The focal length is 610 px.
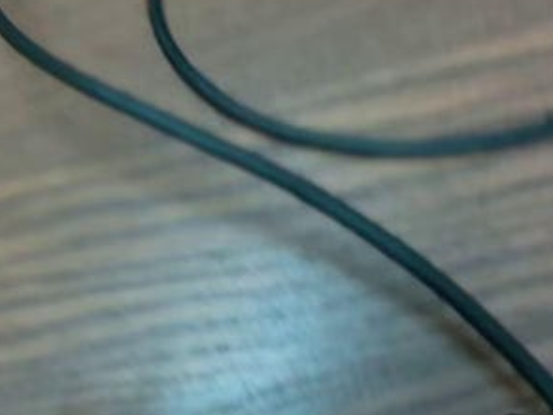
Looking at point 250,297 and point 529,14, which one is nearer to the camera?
point 250,297

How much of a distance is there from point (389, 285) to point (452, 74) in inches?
2.44

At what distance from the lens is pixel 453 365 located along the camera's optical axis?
0.483 ft

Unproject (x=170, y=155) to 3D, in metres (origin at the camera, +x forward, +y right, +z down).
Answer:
(0.169, -0.030, -0.014)

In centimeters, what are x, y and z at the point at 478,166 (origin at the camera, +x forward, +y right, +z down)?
(16.4, 5.1, -1.0)

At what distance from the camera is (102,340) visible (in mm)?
151

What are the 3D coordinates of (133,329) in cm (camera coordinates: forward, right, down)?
(15.2, -3.7, 3.1)

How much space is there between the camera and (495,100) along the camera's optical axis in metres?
0.171

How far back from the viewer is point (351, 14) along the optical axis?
183 millimetres

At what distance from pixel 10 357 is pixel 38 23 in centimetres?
10.5

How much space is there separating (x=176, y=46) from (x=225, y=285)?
0.074 meters

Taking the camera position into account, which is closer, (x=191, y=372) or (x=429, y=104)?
(x=191, y=372)

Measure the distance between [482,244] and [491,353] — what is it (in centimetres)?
2.6

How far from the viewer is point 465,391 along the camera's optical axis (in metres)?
0.145

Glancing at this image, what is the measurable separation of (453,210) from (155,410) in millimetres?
89

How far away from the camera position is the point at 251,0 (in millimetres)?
186

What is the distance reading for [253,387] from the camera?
14.6cm

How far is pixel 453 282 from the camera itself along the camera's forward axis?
0.149 metres

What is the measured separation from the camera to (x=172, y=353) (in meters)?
0.150

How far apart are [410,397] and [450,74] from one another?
8.6 cm

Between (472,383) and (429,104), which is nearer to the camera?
(472,383)
